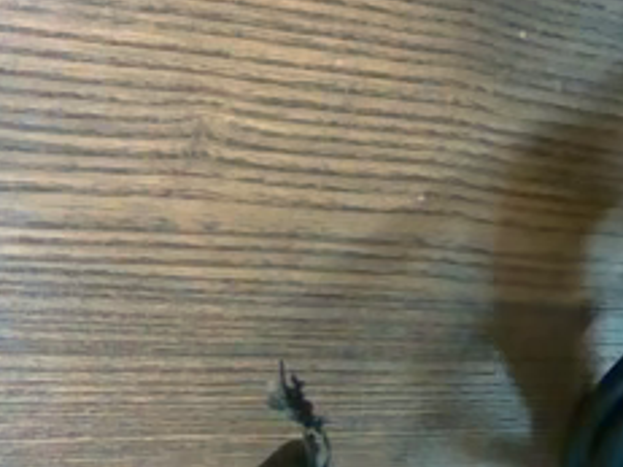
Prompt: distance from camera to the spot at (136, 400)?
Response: Approx. 16.1 cm.

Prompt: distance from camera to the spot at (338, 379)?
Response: Approx. 16.6 cm.

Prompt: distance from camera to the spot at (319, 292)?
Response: Approx. 15.7 cm.

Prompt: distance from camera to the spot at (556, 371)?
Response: Approx. 17.4 cm.

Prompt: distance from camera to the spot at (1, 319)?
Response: Approx. 15.0 cm.

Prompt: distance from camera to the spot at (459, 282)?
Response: Approx. 16.1 cm.

